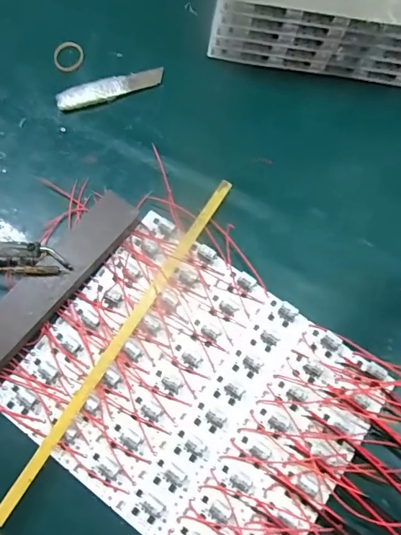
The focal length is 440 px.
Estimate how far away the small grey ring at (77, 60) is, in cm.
42.8
